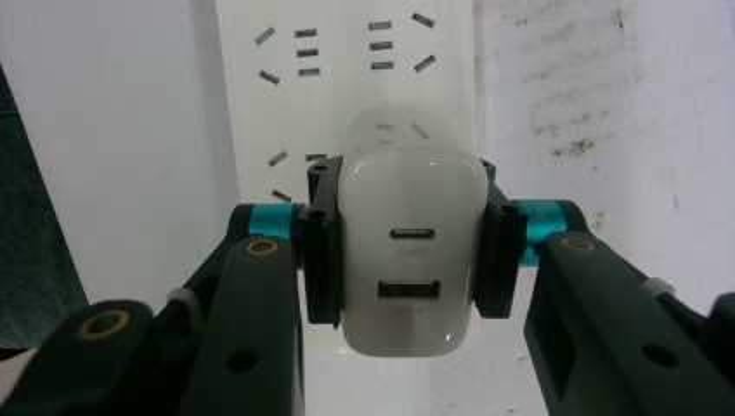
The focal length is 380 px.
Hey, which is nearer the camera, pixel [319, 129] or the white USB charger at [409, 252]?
The white USB charger at [409, 252] is closest.
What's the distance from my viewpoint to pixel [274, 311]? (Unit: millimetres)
I'd estimate 60 mm.
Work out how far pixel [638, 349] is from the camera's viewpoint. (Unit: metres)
It's roughly 0.052 m from the lens.
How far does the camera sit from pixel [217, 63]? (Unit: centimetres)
I'd estimate 16.2 cm.
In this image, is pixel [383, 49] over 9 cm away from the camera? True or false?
true
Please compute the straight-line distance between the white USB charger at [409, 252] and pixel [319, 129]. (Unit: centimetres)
It comes to 6.3 cm.
